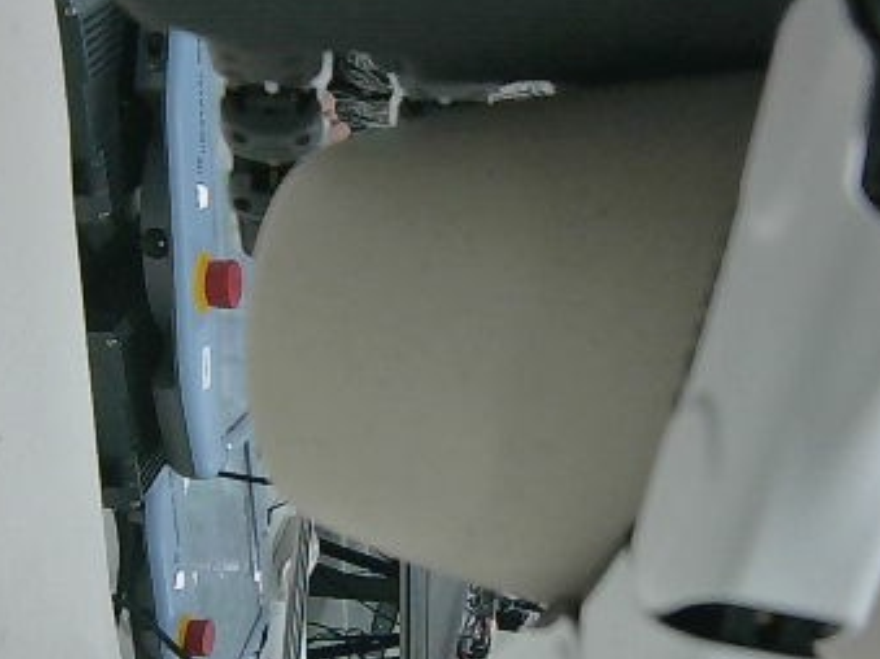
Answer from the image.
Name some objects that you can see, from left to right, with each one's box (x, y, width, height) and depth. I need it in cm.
1. red emergency stop button: [177, 617, 38, 42]; 89.9 cm
2. red emergency stop button: [202, 259, 42, 50]; 68.7 cm

